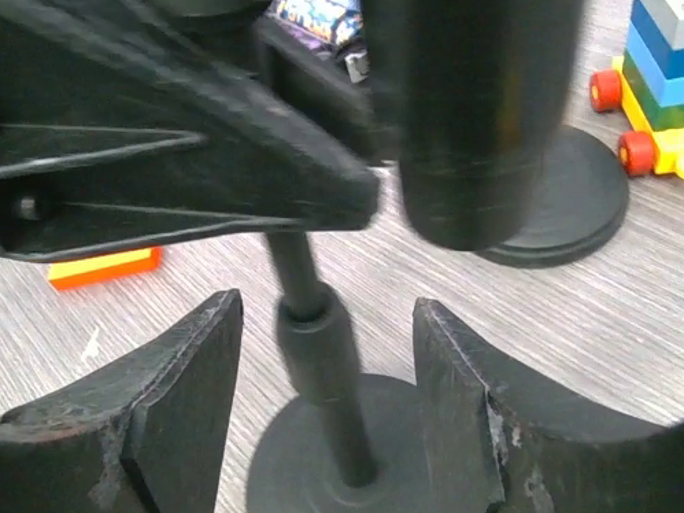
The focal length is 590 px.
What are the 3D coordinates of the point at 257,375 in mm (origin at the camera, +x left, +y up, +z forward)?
(48, -67, 335)

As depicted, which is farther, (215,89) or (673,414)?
(673,414)

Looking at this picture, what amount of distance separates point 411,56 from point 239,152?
1.82 inches

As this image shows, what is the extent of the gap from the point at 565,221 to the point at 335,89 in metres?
0.252

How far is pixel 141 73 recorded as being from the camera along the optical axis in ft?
0.325

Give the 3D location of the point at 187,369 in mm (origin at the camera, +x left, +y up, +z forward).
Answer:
(26, -19, 98)

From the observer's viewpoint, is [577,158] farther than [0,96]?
Yes

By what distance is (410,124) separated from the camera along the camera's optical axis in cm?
8.4

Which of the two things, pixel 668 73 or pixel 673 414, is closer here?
pixel 673 414

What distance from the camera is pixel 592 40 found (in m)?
0.458

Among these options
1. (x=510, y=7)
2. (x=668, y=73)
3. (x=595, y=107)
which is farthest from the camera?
(x=595, y=107)

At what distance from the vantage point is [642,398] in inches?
11.21

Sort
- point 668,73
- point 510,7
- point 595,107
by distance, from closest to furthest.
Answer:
point 510,7
point 668,73
point 595,107

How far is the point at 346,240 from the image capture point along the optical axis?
1.257 ft

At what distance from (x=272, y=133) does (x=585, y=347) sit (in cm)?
25.2

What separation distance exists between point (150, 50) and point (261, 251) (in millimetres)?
297

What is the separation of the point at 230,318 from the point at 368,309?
216mm

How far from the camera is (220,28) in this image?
0.326 feet

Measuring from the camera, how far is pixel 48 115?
111mm

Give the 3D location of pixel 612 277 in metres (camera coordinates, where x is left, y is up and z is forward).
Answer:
(-0.148, -0.012, 0.327)

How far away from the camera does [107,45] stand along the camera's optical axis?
0.095 metres

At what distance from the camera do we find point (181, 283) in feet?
1.277

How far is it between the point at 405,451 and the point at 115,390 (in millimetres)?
210
